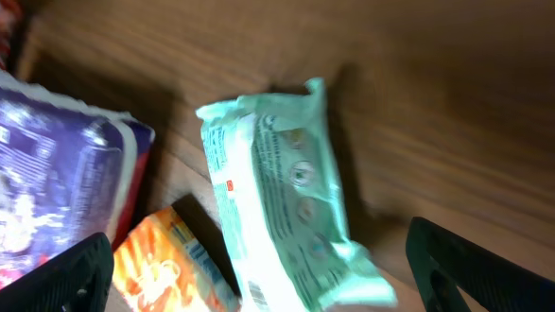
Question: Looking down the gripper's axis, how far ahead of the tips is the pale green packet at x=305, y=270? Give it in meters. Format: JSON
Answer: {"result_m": 0.028}

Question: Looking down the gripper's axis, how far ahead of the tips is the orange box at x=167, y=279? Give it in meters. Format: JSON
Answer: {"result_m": 0.048}

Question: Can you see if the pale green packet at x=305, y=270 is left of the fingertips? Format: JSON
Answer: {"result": false}

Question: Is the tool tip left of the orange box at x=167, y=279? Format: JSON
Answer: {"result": false}

